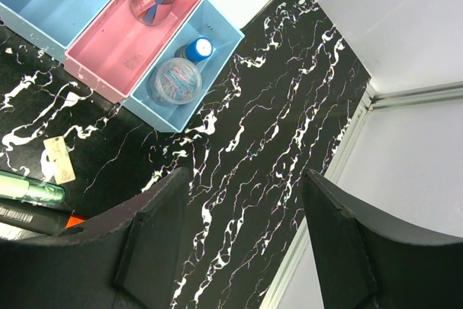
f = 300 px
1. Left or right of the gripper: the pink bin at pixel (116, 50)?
Left.
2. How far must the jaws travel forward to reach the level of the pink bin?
Approximately 25.8 cm.
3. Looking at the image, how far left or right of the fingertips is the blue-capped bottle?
Left by 5.9 cm.
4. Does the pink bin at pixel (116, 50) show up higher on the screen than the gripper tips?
Yes.
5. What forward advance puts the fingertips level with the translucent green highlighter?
Approximately 8.5 cm.
